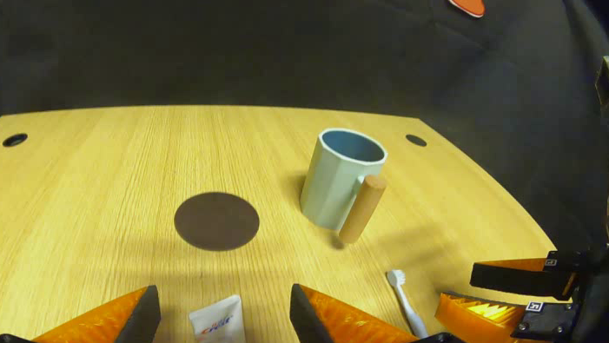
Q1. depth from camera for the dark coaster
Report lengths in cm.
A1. 23.9 centimetres

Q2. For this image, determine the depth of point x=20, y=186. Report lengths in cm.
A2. 18.3 centimetres

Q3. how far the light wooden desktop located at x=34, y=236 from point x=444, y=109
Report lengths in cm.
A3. 79.8 centimetres

